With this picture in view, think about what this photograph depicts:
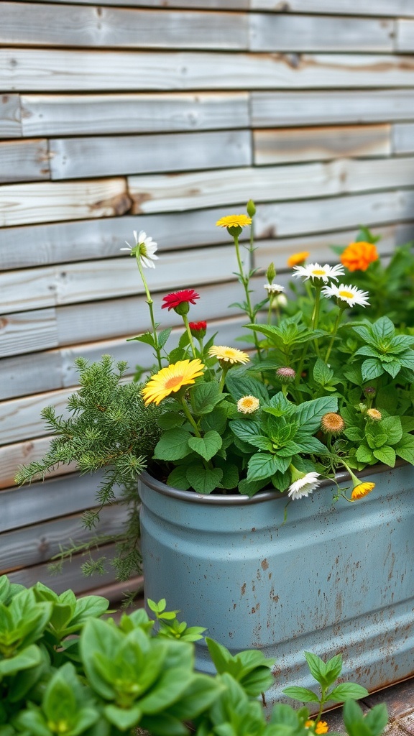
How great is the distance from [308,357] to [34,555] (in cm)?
84

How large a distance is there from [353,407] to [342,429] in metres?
0.09

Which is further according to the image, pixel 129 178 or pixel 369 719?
pixel 129 178

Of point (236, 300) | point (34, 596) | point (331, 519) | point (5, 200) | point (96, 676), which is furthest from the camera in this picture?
point (236, 300)

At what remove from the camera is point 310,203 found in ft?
6.68

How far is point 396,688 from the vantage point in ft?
4.77

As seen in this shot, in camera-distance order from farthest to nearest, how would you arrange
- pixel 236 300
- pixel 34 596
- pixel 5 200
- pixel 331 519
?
pixel 236 300, pixel 5 200, pixel 331 519, pixel 34 596

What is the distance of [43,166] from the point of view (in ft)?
5.19

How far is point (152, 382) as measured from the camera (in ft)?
3.88

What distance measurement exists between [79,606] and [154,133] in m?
1.12

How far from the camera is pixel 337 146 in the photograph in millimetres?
2059

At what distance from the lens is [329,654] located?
1.32 meters

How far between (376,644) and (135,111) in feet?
4.21

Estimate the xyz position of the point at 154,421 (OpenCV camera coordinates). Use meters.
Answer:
(-0.10, 0.10, 1.31)

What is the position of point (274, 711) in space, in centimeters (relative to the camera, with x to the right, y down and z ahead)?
(9, 48, 99)

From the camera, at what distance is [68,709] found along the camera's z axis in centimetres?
86

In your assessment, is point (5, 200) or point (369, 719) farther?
point (5, 200)

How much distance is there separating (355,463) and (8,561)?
892 millimetres

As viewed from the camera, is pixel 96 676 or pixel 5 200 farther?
pixel 5 200

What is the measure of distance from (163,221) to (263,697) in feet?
3.64

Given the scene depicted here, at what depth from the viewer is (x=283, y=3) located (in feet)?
6.13

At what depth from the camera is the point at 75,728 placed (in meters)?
0.83

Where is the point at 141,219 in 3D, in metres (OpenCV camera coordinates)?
(-0.16, -0.36, 1.75)
